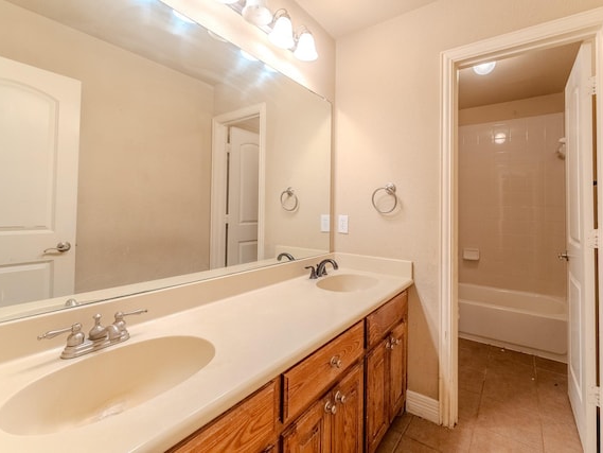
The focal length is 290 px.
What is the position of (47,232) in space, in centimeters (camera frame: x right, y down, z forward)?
(-81, 2, 93)

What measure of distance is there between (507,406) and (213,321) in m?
1.86

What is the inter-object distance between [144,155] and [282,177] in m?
0.83

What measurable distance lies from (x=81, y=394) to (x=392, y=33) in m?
2.20

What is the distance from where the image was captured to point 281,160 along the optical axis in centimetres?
179

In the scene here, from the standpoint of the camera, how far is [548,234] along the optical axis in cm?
273

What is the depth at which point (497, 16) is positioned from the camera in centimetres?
142

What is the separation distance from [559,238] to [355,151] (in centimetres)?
233

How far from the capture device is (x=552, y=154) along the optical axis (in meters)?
2.70

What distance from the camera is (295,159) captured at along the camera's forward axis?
1.86 meters

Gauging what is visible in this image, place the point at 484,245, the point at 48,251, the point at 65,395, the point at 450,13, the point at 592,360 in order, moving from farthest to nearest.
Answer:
the point at 484,245 > the point at 450,13 > the point at 592,360 > the point at 48,251 > the point at 65,395

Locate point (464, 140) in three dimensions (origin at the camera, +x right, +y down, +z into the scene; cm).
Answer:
(184, -97, 318)

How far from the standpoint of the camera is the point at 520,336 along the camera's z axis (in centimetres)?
236

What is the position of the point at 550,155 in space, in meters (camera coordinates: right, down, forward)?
(2.41, -0.69, 2.71)

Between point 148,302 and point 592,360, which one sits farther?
point 592,360

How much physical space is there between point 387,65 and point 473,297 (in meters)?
2.58

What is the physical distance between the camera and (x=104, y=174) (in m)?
1.04

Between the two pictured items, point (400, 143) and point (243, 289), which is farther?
point (400, 143)

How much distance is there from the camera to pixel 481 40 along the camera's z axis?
1.45m

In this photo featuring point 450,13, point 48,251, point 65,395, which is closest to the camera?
point 65,395

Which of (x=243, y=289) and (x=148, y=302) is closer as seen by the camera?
(x=148, y=302)

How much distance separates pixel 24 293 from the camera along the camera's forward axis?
0.87 m

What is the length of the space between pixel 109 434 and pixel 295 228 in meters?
1.42
